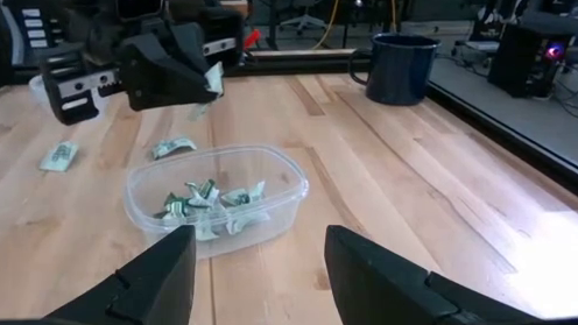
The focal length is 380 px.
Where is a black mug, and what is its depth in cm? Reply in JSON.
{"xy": [402, 56], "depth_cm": 54.4}
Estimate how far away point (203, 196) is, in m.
0.324
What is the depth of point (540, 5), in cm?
283.7
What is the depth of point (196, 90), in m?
0.252
